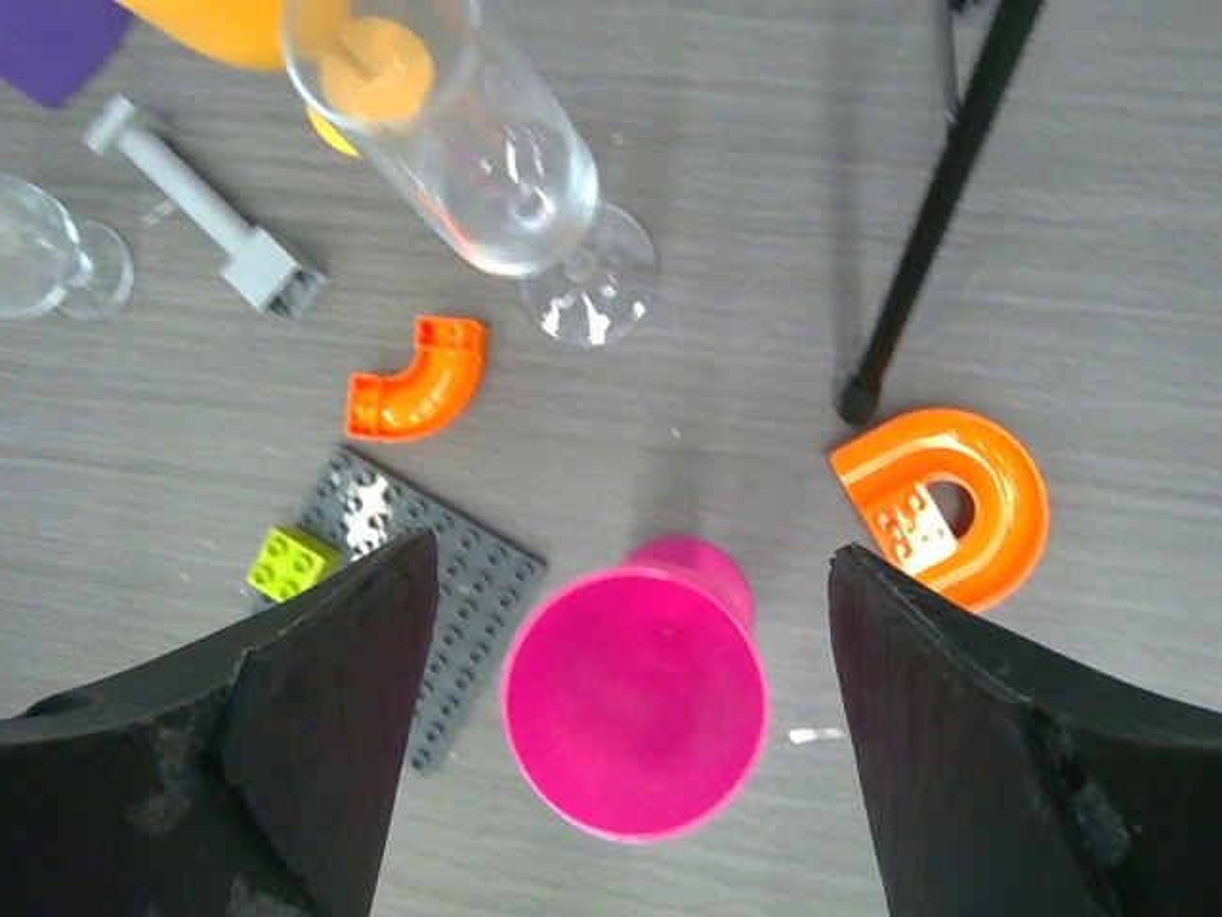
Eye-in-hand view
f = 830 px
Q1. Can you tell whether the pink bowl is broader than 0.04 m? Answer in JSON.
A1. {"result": true}

